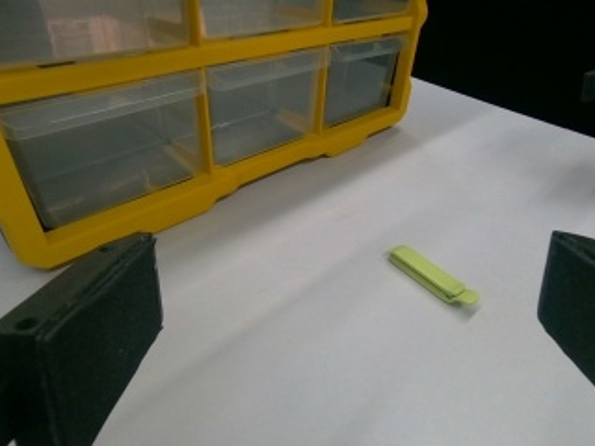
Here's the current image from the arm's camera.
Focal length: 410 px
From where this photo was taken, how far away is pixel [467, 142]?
about 45.2 cm
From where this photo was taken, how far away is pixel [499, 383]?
about 21.3 cm
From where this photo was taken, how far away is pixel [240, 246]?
about 29.2 cm
